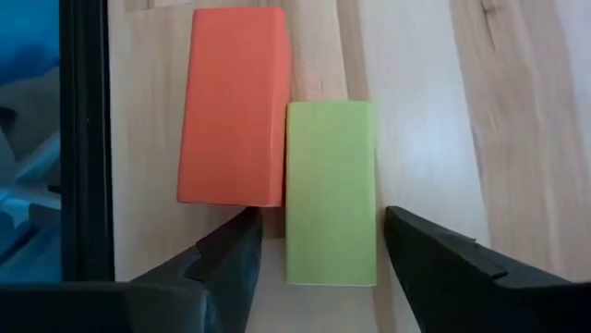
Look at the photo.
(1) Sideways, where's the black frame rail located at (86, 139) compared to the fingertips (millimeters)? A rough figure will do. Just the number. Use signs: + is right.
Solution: -94
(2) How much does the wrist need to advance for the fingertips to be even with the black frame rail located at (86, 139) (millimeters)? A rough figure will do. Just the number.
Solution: 17
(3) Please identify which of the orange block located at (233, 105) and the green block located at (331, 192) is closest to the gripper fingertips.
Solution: green block
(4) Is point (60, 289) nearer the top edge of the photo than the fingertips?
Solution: no
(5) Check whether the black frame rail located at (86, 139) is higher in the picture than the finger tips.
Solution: yes
